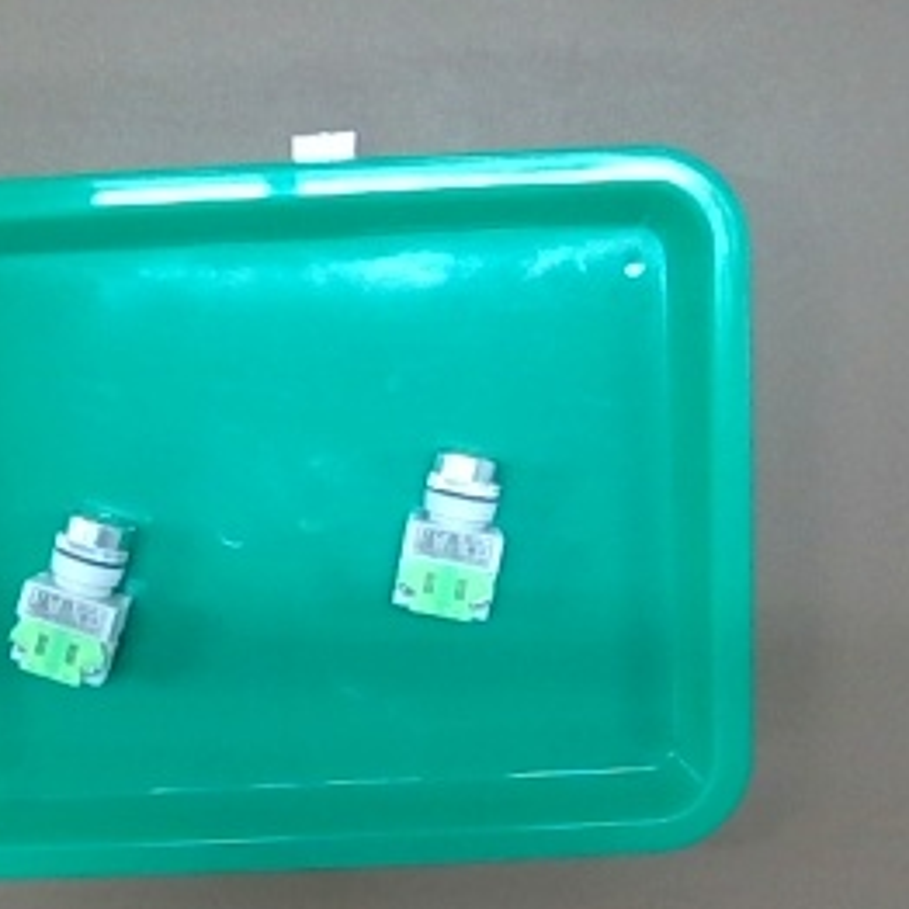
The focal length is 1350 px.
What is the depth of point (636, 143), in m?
0.505
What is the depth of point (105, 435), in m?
0.526
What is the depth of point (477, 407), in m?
0.523
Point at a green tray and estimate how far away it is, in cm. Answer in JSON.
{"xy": [230, 359], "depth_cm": 52.0}
